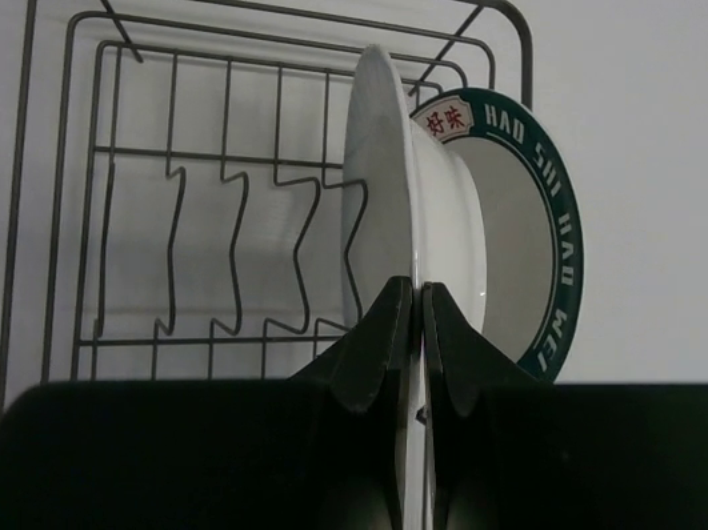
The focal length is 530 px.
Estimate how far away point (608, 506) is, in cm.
2.9
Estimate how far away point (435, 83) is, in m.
0.37
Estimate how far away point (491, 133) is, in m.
0.27
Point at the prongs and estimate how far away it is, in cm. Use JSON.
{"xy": [234, 252], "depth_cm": 33.1}
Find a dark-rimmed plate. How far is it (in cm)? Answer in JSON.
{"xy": [519, 237], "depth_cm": 24.7}
